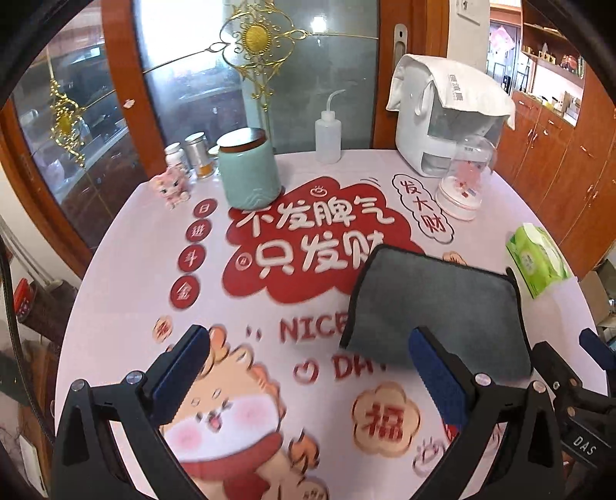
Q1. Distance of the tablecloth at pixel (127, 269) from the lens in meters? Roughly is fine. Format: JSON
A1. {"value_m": 0.37}

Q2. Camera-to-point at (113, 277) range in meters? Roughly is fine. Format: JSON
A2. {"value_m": 0.36}

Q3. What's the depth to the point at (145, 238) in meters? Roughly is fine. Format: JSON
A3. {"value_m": 0.42}

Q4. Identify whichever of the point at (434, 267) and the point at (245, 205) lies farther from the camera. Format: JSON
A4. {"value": "point at (245, 205)"}

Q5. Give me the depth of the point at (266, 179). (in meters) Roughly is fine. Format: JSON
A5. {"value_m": 0.40}

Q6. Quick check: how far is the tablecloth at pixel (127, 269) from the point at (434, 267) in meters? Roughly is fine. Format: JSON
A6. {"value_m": 0.55}

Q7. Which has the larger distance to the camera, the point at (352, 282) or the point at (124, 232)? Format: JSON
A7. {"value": "point at (124, 232)"}

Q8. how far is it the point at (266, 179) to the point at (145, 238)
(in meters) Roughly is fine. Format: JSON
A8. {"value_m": 0.29}

